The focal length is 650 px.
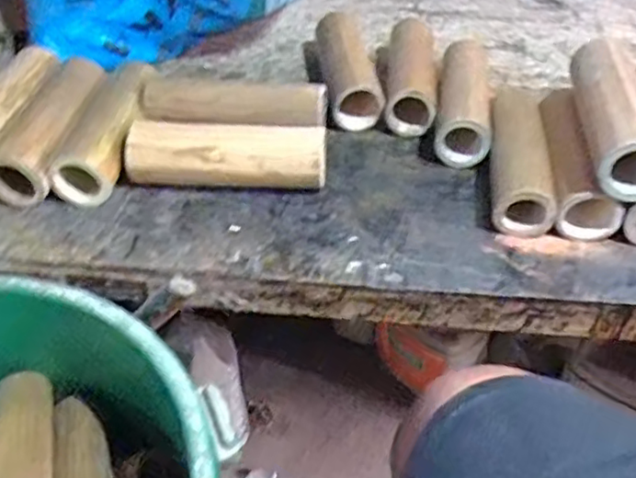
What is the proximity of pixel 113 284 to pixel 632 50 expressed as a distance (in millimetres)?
728

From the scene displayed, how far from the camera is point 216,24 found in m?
0.809

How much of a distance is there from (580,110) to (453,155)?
0.120 m

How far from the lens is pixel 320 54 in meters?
0.777

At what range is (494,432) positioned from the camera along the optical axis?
41.2 centimetres

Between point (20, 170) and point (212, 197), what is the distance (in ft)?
0.549

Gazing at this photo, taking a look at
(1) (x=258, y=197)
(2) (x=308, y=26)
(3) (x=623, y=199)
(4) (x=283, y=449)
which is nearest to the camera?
(3) (x=623, y=199)

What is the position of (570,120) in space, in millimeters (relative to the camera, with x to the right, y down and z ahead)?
(232, -108, 599)

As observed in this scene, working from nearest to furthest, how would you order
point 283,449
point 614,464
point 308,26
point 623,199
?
point 614,464, point 623,199, point 308,26, point 283,449

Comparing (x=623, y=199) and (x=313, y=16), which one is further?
(x=313, y=16)

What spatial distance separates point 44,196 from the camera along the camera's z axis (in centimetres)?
58.7

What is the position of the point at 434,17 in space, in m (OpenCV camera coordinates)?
(0.161, -0.308, 0.906)

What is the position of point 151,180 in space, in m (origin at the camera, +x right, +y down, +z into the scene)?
(-0.152, -0.053, 0.596)

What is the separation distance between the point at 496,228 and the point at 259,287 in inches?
8.39

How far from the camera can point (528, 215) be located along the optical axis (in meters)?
0.559

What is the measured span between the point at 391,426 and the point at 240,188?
23.52 inches

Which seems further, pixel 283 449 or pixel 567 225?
pixel 283 449

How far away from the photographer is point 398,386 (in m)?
1.083

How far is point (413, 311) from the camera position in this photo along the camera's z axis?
545 millimetres

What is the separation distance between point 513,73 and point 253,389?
629mm

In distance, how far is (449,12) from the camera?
3.028 feet

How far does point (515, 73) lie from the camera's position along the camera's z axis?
0.792 m

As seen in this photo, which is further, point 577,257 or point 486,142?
point 486,142
